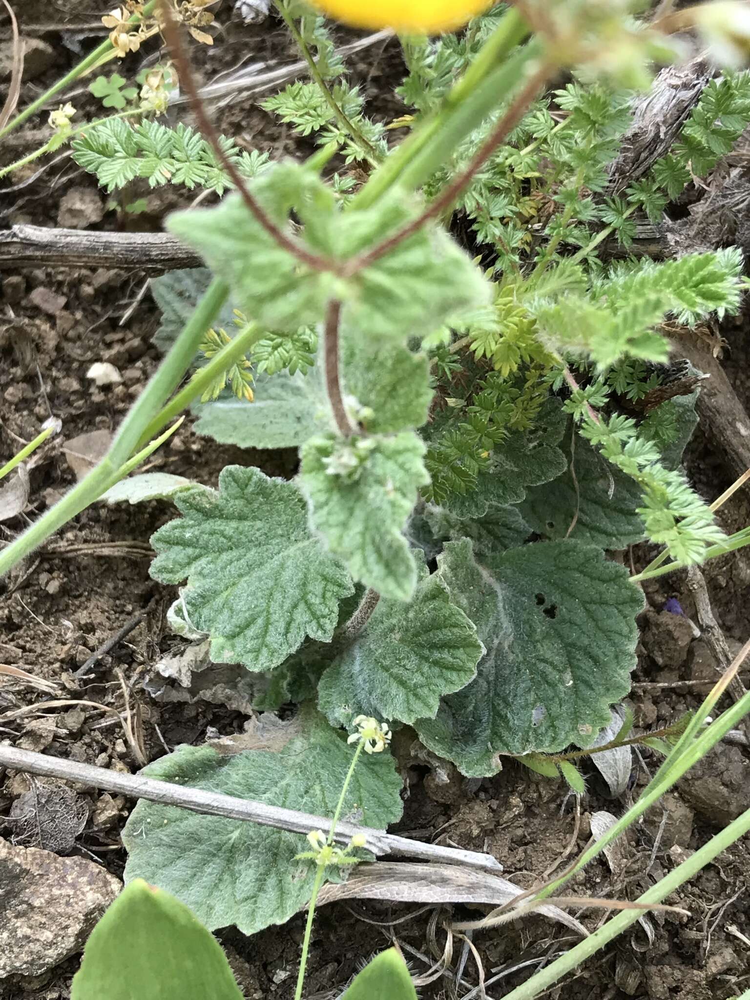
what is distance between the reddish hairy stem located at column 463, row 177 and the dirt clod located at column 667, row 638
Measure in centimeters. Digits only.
19.3
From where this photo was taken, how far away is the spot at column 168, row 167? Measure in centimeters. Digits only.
27.1
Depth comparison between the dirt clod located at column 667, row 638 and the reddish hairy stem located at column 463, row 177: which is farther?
dirt clod
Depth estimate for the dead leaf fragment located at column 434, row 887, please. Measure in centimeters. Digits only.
27.6
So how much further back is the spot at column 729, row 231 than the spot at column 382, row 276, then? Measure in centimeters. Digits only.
15.5
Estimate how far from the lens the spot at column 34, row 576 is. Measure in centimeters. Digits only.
32.0
